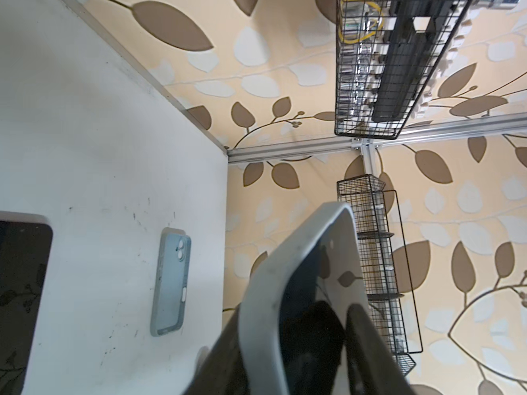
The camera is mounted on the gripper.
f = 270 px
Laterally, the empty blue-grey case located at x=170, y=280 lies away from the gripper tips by 22.2 cm to the left.
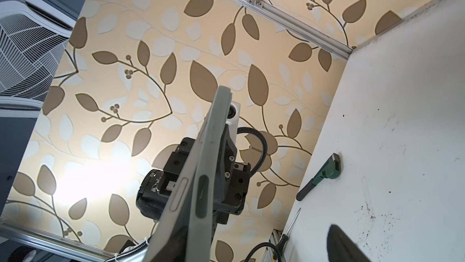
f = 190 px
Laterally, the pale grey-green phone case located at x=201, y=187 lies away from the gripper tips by 2.8 cm to the left.
